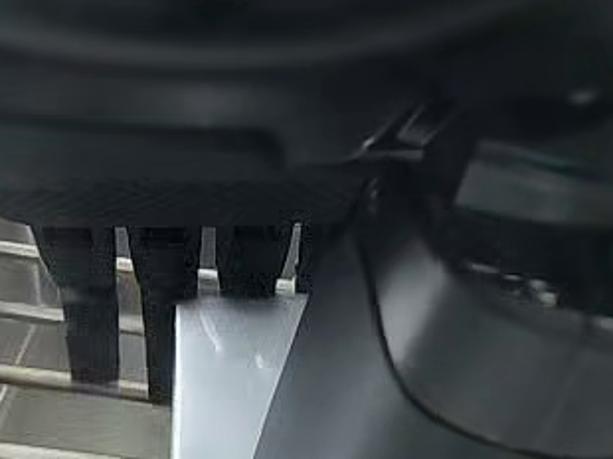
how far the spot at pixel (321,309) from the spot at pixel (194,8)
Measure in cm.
Estimated: 3.7 centimetres.
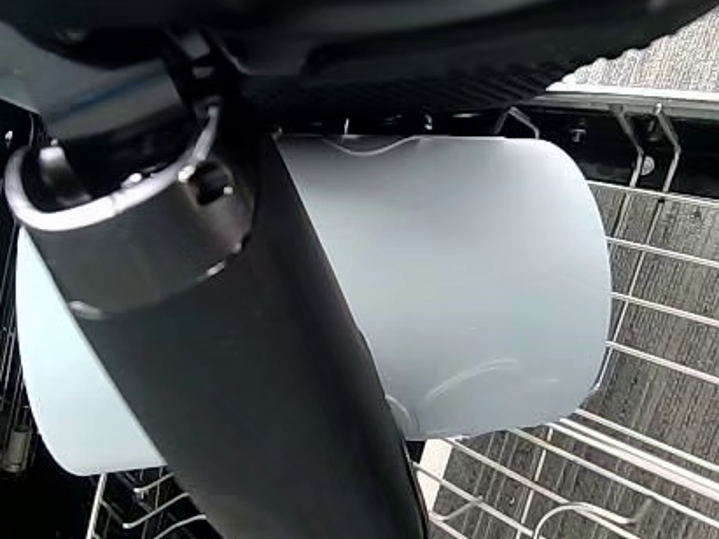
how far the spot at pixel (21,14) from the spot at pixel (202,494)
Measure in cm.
Estimated: 6.2 centimetres.
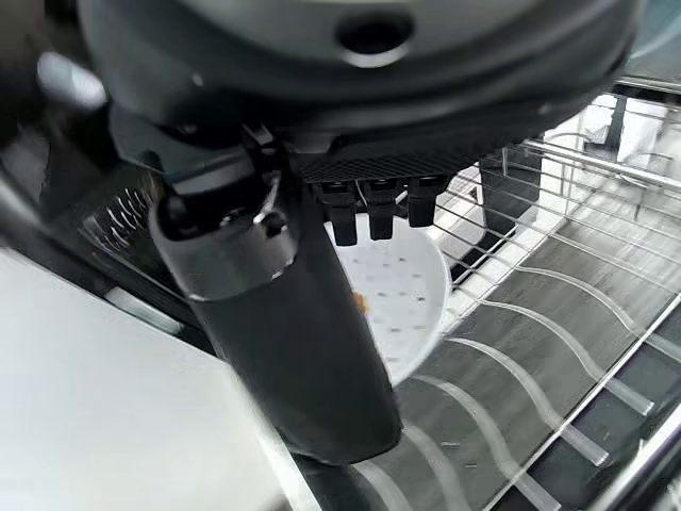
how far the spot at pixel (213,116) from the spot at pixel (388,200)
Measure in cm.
Estimated: 10.2 centimetres.
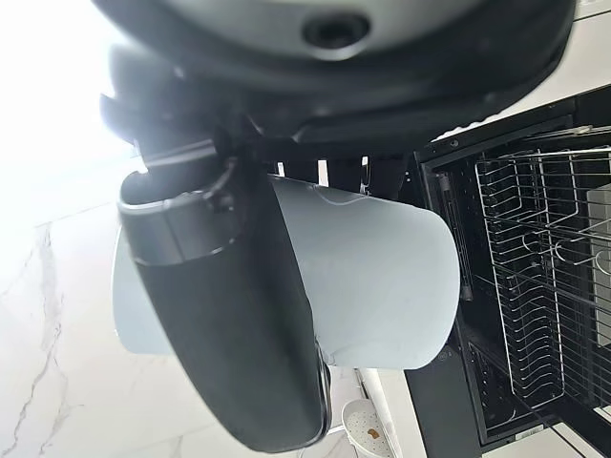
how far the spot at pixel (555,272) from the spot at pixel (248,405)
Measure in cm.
Estimated: 55.7 centimetres.
